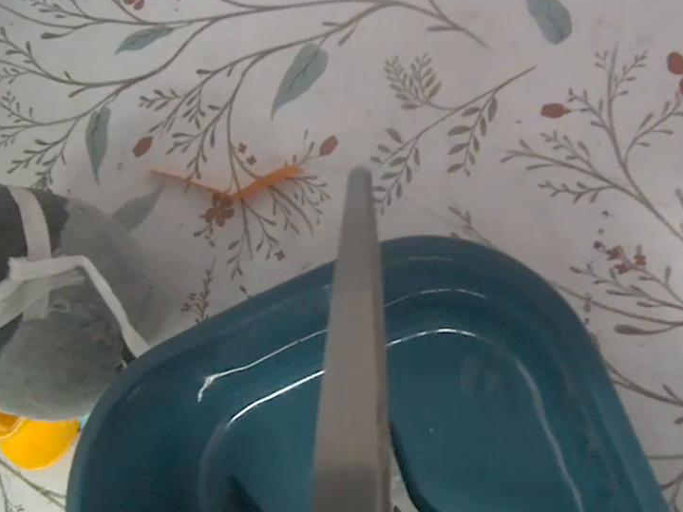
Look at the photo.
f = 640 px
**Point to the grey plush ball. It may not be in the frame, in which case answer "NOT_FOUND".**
[27, 301]

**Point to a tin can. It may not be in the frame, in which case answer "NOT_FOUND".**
NOT_FOUND

